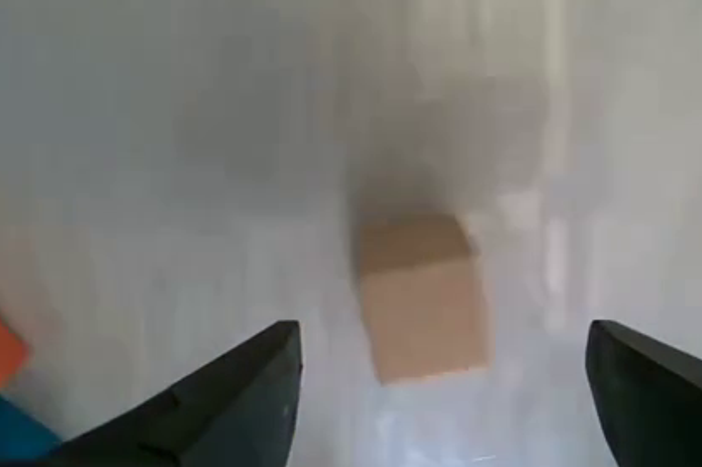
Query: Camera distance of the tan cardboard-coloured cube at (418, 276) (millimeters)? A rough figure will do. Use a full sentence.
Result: The tan cardboard-coloured cube at (418, 276) has a depth from the camera of 125 millimeters.
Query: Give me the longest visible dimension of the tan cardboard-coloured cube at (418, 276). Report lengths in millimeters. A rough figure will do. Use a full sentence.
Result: The longest side of the tan cardboard-coloured cube at (418, 276) is approximately 42 millimeters.
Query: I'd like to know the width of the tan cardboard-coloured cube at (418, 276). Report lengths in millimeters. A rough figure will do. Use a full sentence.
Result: Edge to edge, the tan cardboard-coloured cube at (418, 276) spans 28 millimeters.
